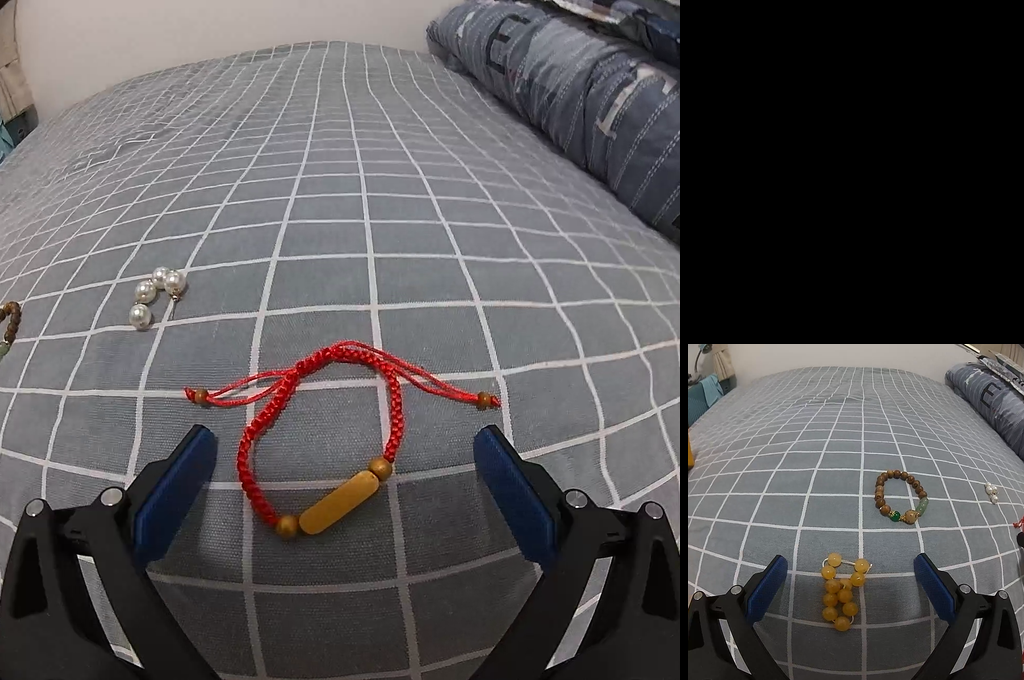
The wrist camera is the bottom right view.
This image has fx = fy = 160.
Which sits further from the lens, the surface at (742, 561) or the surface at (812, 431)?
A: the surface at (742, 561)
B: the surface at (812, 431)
B
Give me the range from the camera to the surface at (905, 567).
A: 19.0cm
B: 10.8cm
B
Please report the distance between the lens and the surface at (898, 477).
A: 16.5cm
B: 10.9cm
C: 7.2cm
A
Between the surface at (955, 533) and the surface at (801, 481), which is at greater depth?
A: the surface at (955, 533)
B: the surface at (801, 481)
B
